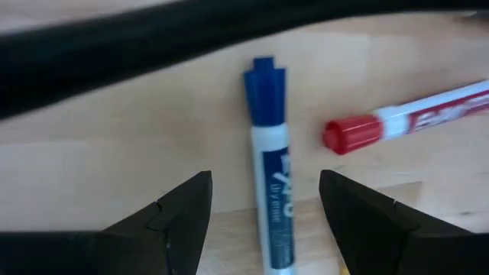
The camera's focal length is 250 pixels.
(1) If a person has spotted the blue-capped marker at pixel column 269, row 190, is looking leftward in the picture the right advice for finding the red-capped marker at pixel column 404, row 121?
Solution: No
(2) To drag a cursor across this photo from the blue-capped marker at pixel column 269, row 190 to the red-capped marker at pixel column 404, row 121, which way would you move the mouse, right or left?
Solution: Right
